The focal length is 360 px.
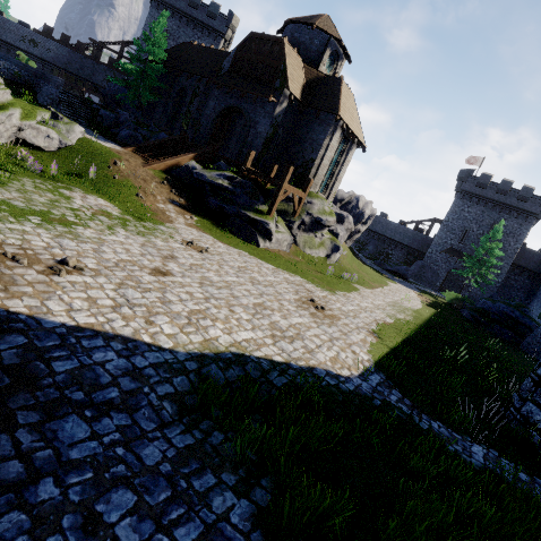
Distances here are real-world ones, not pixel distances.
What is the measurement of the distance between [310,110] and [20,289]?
80.6ft

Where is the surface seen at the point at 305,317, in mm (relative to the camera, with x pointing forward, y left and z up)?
(11844, -1122, -1499)

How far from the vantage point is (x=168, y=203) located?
1912 centimetres

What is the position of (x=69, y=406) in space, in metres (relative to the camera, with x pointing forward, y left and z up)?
(4.76, 2.59, -1.74)

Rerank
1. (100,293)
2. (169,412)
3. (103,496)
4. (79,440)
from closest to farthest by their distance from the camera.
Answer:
(103,496), (79,440), (169,412), (100,293)

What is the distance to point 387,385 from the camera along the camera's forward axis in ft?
32.9

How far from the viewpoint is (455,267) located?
1979 inches

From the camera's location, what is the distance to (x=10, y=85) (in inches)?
1058

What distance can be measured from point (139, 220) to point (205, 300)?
7198 mm

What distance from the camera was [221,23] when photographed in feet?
155

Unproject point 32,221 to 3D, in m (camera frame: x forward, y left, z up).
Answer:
(9.70, 6.38, 1.34)

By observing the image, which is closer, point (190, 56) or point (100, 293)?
point (100, 293)

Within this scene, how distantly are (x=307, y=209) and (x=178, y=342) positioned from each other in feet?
61.6

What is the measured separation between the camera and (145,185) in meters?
19.0

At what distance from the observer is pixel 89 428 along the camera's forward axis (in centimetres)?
463

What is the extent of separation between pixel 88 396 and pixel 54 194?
10.8 m

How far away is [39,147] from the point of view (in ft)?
57.7

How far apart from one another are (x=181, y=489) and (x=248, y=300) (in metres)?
6.78

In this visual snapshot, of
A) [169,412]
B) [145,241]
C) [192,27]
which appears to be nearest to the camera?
[169,412]

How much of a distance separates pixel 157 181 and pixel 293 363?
15024mm

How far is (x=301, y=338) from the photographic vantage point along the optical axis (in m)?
10.1

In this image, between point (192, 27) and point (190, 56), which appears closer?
point (190, 56)

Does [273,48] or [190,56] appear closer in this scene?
[273,48]
